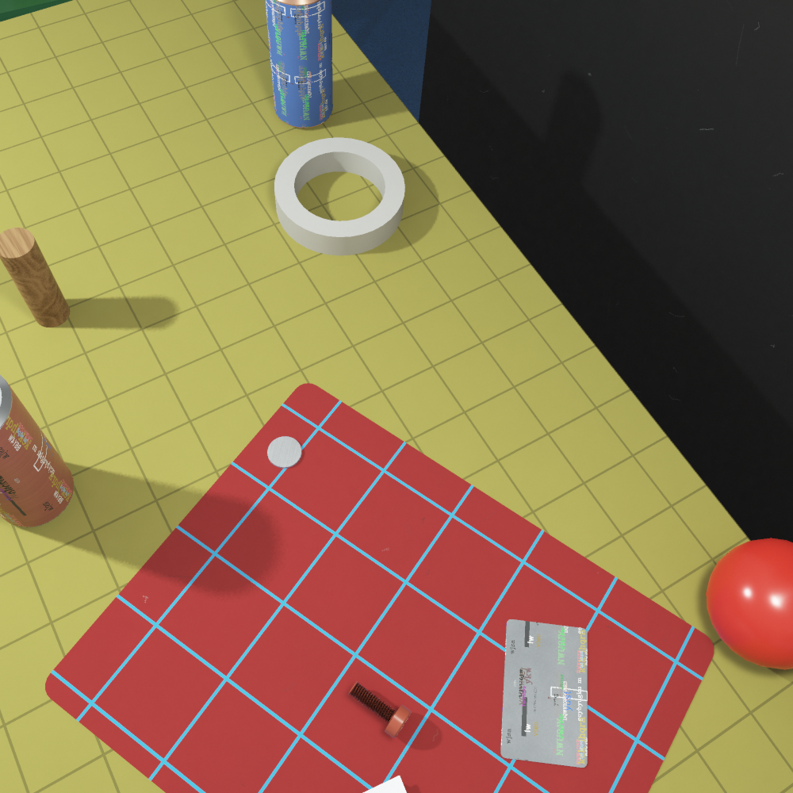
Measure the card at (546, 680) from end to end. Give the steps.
Physical size ≈ 8.5 cm
Edge pixels: (543, 762), (549, 624)
Size in pixels = √((549 - 543)² + (762 - 624)²) = 138 px
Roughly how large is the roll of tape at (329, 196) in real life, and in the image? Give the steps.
Physical size ≈ 10.6 cm
Edge pixels: (275, 196), (404, 196)
Size in pixels = 404 - 275 = 129 px
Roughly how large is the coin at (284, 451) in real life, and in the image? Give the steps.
Physical size ≈ 2.4 cm
Edge pixels: (272, 463), (296, 440)
Size in pixels = √((296 - 272)² + (463 - 440)²) = 33 px
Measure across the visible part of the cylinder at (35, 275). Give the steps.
Physical size ≈ 2.6 cm
Edge pixels: (16, 285), (49, 269)
Size in pixels = √((49 - 16)² + (285 - 269)²) = 37 px
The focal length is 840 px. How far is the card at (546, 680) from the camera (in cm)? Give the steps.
Depth = focal length × physical size / size in pixels = 840 × 8.5 / 138 = 51.7 cm
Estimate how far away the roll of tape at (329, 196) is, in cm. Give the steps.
Depth = focal length × physical size / size in pixels = 840 × 10.6 / 129 = 69.0 cm
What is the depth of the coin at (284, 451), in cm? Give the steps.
Depth = focal length × physical size / size in pixels = 840 × 2.4 / 33 = 61.1 cm
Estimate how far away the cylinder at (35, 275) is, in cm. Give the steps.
Depth = focal length × physical size / size in pixels = 840 × 2.6 / 37 = 59.0 cm
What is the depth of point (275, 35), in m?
0.68
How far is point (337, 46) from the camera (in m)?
0.82
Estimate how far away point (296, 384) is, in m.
0.64
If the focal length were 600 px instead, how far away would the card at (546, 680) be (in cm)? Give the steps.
Depth = focal length × physical size / size in pixels = 600 × 8.5 / 138 = 37.0 cm
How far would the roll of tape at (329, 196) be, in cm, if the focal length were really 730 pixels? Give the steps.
Depth = focal length × physical size / size in pixels = 730 × 10.6 / 129 = 60.0 cm
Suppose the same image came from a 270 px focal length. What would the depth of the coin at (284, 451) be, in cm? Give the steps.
Depth = focal length × physical size / size in pixels = 270 × 2.4 / 33 = 19.6 cm
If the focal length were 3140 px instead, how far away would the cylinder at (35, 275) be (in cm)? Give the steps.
Depth = focal length × physical size / size in pixels = 3140 × 2.6 / 37 = 220.6 cm
